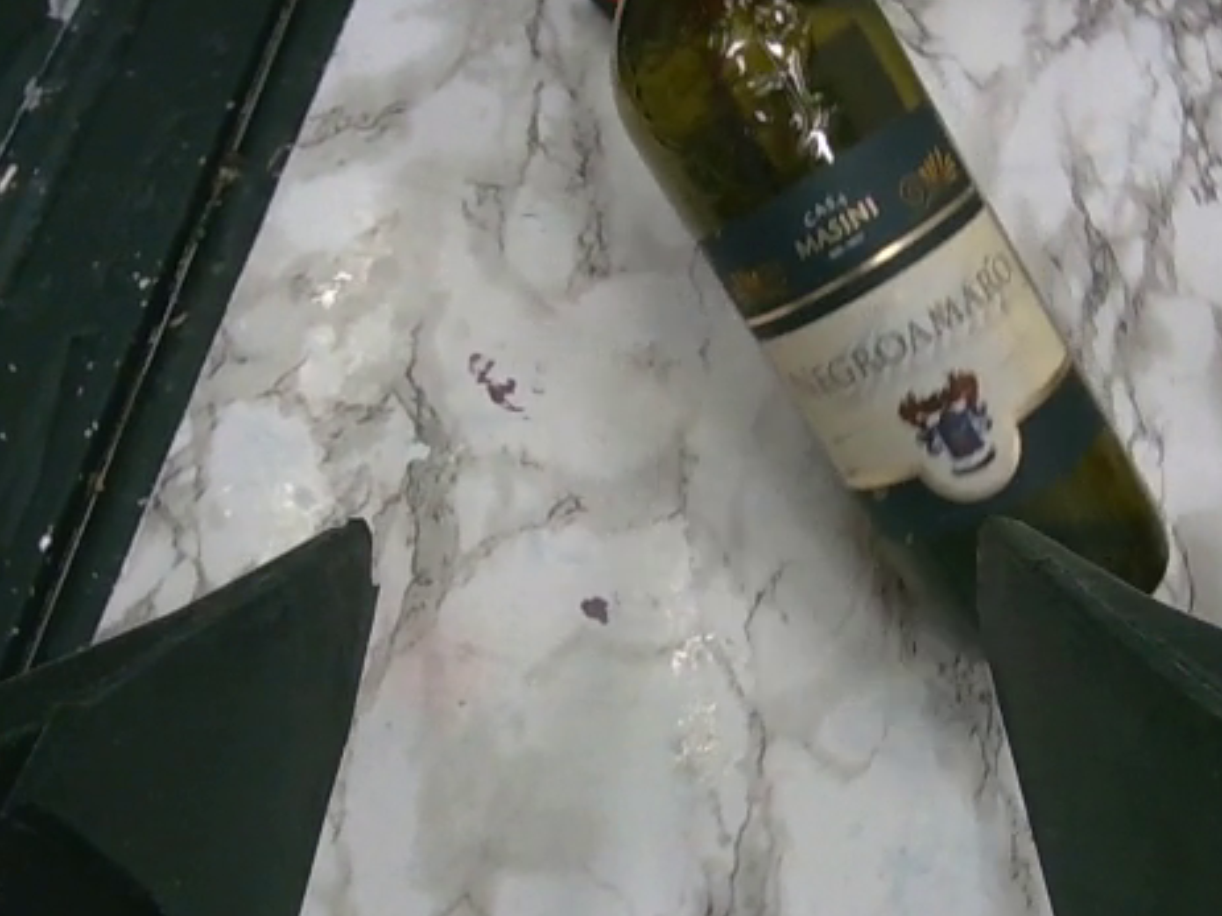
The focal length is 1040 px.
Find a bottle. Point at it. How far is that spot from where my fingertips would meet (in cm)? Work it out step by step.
Where the fingertips would meet: at (669, 552), depth ≈ 14.9 cm
Bottle: at (782, 117), depth ≈ 24.7 cm
Forward = object depth − fingertip depth = 24.7 − 14.9 = 9.8 cm
Right of the fingertips ≈ 2.3 cm
Down from the fingertips ≈ -9.1 cm
Straight-line distance = √(forward² + right² + down²) = √(9.8² + 2.3² + (-9.1)²) = 13.6 cm
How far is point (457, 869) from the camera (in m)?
0.292
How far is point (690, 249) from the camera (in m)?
0.379
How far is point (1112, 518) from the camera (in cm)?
27.6
